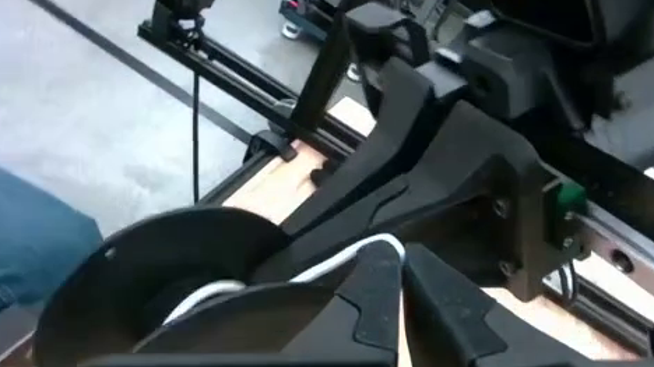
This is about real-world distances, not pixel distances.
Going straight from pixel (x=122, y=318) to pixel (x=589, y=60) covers 138 mm.
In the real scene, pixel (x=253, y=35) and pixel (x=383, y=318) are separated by 2500 mm, point to point.
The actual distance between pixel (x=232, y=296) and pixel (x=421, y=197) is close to 54 mm.
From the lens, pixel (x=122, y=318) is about 114 mm away.
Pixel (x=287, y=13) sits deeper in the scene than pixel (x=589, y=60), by 2399 mm.
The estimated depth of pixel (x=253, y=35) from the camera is 2404 mm.
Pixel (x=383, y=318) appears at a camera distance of 67 mm.
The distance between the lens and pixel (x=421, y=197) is 119 mm.
